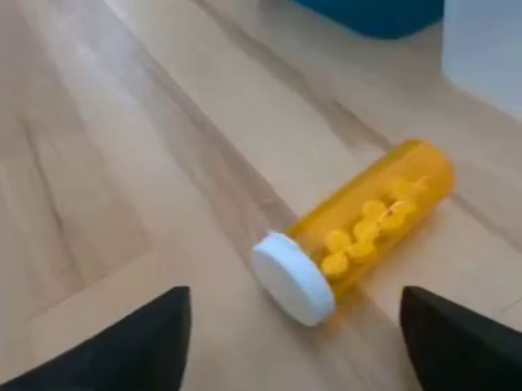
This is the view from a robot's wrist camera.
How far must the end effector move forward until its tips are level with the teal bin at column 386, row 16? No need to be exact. Around 11 centimeters to go.
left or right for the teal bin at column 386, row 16 Easy: right.
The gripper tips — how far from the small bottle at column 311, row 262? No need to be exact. 1 centimeter in a straight line.
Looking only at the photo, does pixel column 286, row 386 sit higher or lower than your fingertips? Pixel column 286, row 386 is lower in the photo.
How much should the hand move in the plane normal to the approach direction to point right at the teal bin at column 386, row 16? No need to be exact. The gripper should go 5 centimeters right and 8 centimeters up.
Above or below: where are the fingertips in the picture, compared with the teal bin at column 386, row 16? In the picture, the fingertips are below the teal bin at column 386, row 16.
